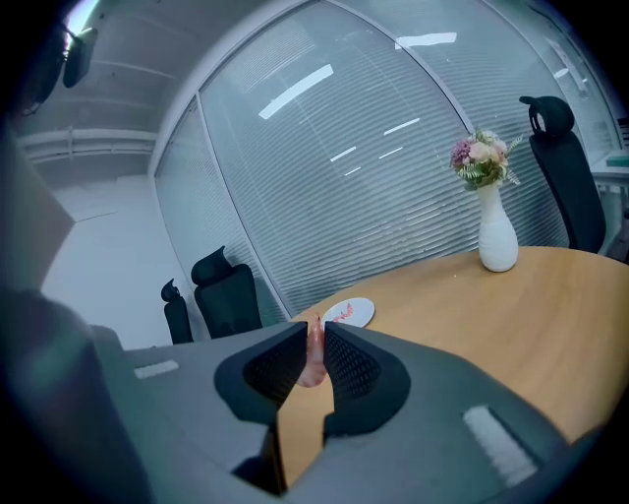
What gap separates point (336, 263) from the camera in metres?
0.624

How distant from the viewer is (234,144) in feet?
2.067

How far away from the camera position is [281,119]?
519mm

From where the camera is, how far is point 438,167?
383 millimetres

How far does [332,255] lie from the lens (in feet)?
2.038

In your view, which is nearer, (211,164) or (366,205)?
(366,205)

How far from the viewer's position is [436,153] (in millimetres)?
370

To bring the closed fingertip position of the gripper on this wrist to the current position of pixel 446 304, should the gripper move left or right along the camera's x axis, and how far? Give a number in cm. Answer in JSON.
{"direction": "right", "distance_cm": 28.1}

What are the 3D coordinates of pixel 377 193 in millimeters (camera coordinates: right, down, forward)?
(219, -201, 489)

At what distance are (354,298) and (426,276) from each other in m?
0.225

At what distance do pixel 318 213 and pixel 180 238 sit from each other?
127.6 cm

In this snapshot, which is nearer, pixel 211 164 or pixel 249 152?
pixel 249 152

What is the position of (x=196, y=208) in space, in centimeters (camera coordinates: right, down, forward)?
(-83.3, -28.8, 84.3)

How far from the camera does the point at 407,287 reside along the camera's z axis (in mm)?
372

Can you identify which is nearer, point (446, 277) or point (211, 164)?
point (446, 277)

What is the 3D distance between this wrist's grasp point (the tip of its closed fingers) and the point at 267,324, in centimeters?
95.0

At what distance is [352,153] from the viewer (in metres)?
0.477

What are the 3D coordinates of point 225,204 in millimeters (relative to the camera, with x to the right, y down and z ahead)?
(-508, -255, 735)

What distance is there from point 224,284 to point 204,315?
29.3cm

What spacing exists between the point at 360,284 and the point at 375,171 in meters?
0.415

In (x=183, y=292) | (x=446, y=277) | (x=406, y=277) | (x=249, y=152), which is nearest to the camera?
(x=446, y=277)

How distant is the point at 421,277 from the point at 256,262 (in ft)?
2.358

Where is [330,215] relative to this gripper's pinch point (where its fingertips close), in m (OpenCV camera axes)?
(0.063, -0.190, 0.468)

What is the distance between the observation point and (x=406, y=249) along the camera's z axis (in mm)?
504

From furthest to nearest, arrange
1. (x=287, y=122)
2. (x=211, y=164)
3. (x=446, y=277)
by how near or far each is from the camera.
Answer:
1. (x=211, y=164)
2. (x=287, y=122)
3. (x=446, y=277)

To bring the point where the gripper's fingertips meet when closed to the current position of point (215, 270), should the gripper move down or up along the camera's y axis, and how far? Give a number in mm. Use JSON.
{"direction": "down", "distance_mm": 63}

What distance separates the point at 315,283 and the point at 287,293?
7.62 inches
